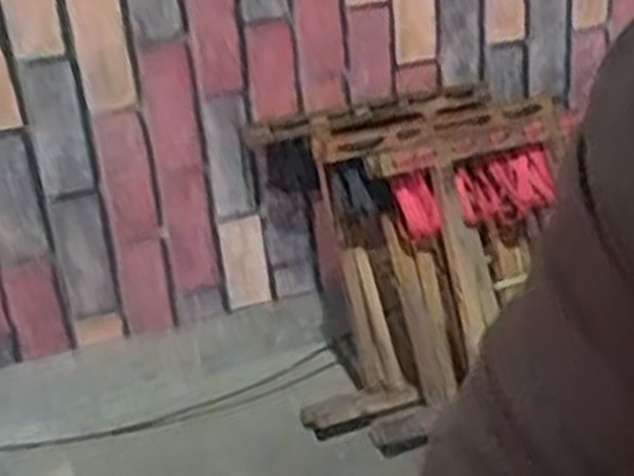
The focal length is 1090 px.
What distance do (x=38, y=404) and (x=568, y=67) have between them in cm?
75.1

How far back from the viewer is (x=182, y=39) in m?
1.112

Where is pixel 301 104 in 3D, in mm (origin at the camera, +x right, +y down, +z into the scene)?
(-16, -147, 1210)

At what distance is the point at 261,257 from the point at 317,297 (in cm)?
14.9

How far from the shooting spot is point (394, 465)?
46.83 inches

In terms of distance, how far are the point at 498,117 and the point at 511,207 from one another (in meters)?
0.109

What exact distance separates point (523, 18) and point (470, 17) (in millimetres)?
72

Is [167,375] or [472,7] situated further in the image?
[167,375]

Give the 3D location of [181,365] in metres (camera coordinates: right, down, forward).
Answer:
(-0.168, 0.160, 1.397)

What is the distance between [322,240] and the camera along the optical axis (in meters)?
1.370

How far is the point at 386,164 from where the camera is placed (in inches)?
44.67

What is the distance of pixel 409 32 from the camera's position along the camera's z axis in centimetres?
123.3

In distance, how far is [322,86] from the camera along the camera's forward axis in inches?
47.89

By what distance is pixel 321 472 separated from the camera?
1.214m

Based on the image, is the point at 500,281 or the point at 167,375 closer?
the point at 500,281

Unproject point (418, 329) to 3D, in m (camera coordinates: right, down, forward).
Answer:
(0.114, 0.102, 1.218)

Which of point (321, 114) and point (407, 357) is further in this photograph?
point (407, 357)

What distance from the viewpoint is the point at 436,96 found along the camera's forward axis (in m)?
1.259

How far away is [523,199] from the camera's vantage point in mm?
1184

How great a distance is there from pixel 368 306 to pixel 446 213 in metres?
0.146

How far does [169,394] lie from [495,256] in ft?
1.565
